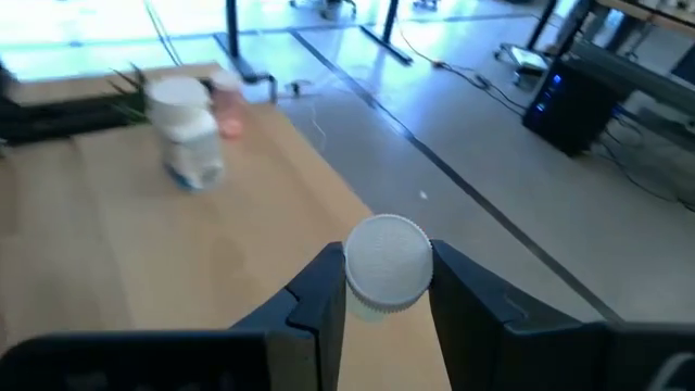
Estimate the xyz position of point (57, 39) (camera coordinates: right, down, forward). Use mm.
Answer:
(-1930, -1013, 2253)

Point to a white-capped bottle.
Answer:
(386, 261)

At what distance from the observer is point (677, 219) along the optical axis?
6.961 ft

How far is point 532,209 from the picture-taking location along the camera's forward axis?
195.7cm

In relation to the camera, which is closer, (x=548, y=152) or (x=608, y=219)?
(x=608, y=219)

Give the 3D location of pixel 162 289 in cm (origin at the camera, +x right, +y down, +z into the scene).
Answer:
(-13.0, 6.3, 23.5)

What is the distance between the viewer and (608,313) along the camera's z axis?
1.528 meters

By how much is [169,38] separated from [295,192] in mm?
2822

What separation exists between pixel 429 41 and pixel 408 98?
1216mm

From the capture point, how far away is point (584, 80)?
2.304 meters

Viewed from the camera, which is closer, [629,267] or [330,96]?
[629,267]

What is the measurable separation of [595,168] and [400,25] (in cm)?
237.6

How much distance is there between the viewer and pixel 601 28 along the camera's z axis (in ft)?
8.003

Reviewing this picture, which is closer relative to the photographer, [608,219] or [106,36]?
[608,219]

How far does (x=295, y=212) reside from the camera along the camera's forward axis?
12.13 inches

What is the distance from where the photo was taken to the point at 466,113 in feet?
8.675

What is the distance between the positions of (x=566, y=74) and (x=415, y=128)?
1.092 m

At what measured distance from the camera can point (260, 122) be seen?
391mm
